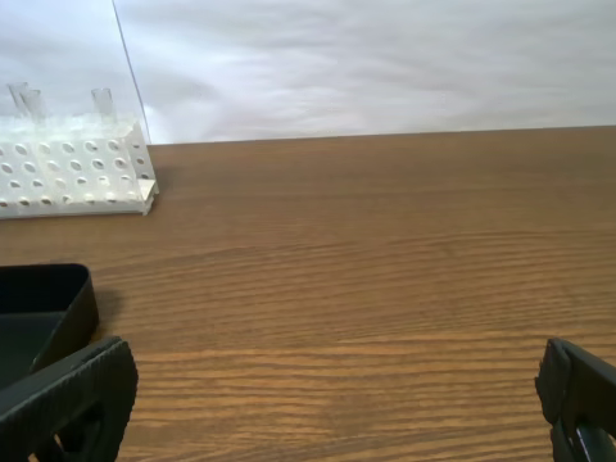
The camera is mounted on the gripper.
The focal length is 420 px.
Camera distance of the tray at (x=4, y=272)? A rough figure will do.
It's 13 inches away.
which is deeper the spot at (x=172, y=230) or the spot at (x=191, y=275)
The spot at (x=172, y=230) is the farther one.
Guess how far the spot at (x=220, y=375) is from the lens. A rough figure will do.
I'd say 11 inches.
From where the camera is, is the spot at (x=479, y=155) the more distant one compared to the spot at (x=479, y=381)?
yes
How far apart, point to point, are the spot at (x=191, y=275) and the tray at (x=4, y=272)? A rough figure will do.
It's about 5 inches.
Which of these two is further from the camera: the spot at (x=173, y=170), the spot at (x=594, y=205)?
Probably the spot at (x=173, y=170).
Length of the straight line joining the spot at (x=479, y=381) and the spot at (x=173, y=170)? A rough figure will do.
It comes to 17 inches.
